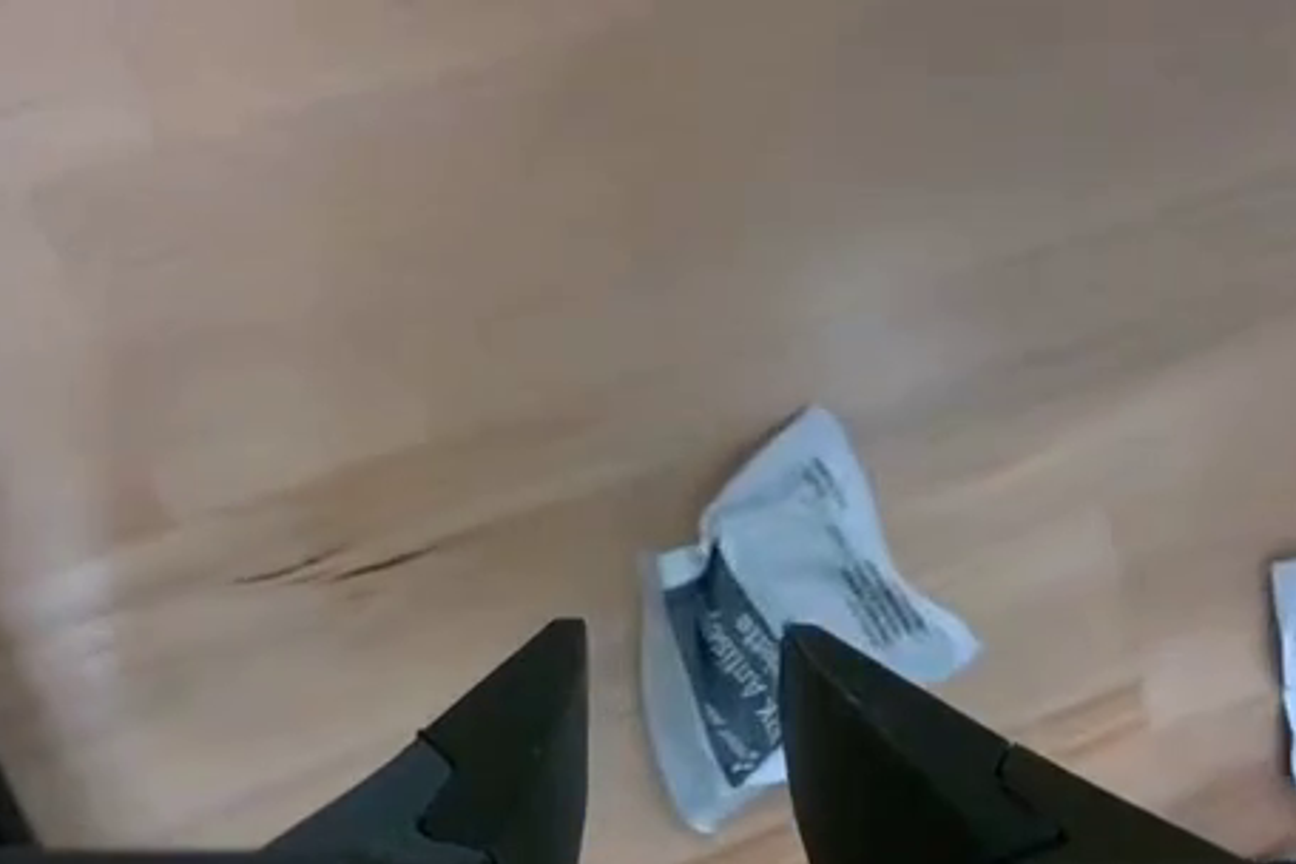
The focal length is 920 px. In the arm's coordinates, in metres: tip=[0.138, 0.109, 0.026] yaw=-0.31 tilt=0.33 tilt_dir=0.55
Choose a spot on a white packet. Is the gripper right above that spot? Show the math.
White packet: pixel (788, 564)
Going straight down, the gripper lands at: (642, 631)
Error right in the image ~ 0.022 m
Error up in the image ~ 0.009 m
Image right, in the arm's axes = (cos(yaw), sin(yaw)) = (cos(-0.31), sin(-0.31)) = (0.952, -0.305)
Image up, in the arm's axes = (-sin(yaw), cos(yaw)) = (0.305, 0.952)
Move = error right * image right + error up * image up = 0.022 * (0.952, -0.305) + 0.009 * (0.305, 0.952) = (0.024, 0.002) m
Goal = tip + move = (0.138, 0.109) + (0.024, 0.002) = (0.162, 0.111) m
Length of the move = sqrt(0.024**2 + 0.002**2) = 0.024 m
Lined up (within 0.02 m)? 0.024 >= 0.02, so no
